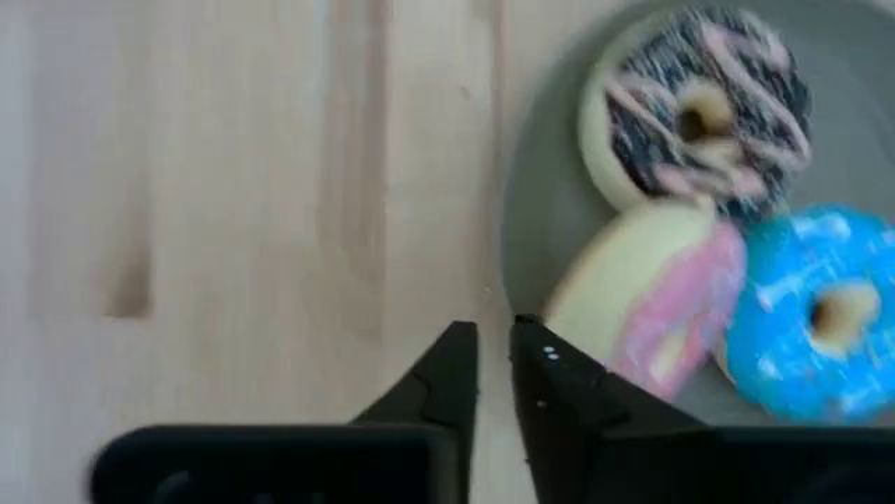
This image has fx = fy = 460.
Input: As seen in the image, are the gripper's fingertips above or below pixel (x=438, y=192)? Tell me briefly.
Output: In the image, the gripper's fingertips are below pixel (x=438, y=192).
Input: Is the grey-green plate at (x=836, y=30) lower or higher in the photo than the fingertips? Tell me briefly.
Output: The grey-green plate at (x=836, y=30) is higher in the photo.
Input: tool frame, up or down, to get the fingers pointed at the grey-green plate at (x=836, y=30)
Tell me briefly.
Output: It's up.
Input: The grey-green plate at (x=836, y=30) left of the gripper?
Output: No
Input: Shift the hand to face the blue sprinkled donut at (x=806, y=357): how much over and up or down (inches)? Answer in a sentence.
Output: The gripper is lined up with the blue sprinkled donut at (x=806, y=357) once it moves 4.4 in right and 1.3 in down.
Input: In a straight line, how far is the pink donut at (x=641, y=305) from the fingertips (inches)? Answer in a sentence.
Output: The pink donut at (x=641, y=305) is located 2.4 in from the end effector's fingertips.
